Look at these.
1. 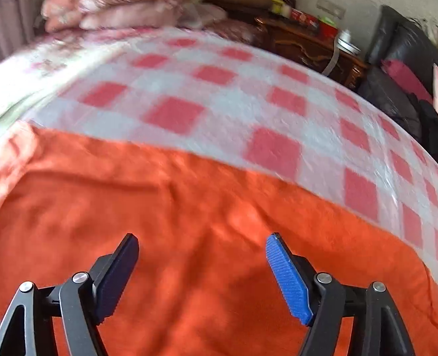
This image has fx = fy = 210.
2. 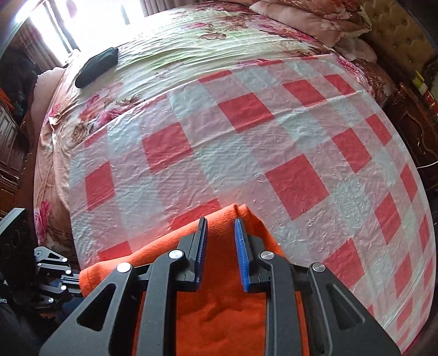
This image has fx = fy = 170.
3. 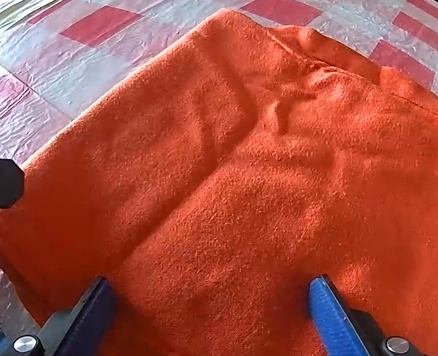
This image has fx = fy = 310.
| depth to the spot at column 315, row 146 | 14.5 cm. |
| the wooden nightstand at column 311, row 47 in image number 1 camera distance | 74.7 cm. |
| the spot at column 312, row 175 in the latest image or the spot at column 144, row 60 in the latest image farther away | The spot at column 144, row 60 in the latest image. |
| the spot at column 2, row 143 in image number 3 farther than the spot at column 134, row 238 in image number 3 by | 4.6 cm. |
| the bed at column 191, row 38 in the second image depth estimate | 52.5 cm. |
